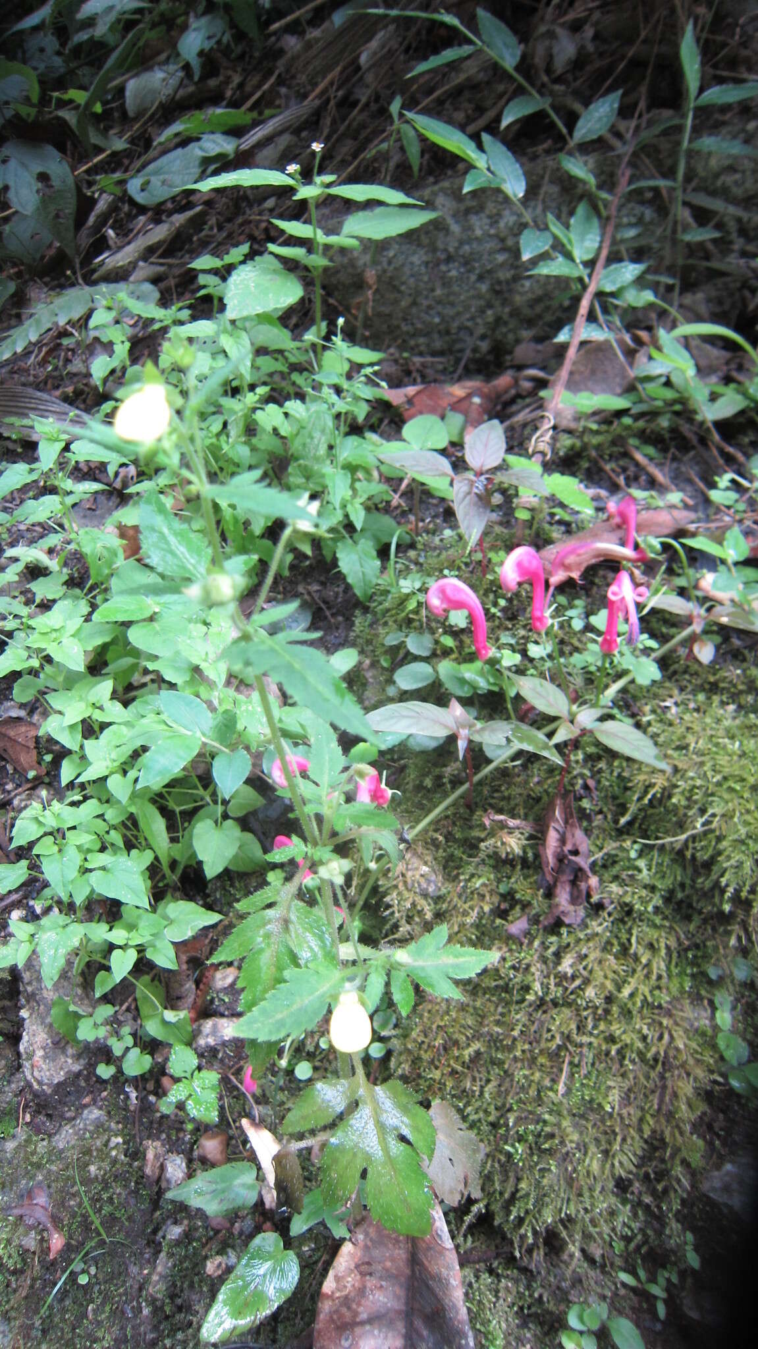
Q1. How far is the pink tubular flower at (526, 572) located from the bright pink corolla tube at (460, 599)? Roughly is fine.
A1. 0.03 m

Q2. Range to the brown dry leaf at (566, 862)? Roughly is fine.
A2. 0.30 m

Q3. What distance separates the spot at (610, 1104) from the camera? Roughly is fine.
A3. 0.28 m

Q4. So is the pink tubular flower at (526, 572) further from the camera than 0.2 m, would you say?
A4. yes

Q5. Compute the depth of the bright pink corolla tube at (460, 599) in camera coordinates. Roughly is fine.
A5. 0.30 m

